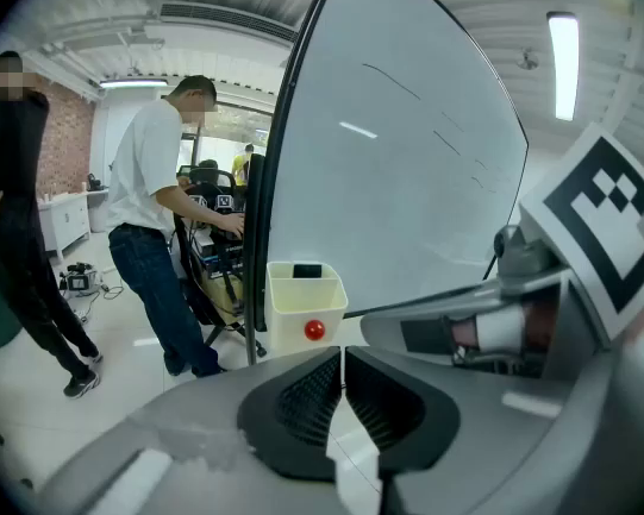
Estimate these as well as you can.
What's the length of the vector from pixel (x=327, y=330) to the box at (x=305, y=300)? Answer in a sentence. That's roughly 6.8 cm.
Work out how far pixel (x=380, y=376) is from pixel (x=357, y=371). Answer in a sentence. I'd say 2.2 cm.
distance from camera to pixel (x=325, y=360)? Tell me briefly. 8.4 cm, roughly.
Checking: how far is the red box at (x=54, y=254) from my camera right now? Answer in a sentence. I can't see the red box here.
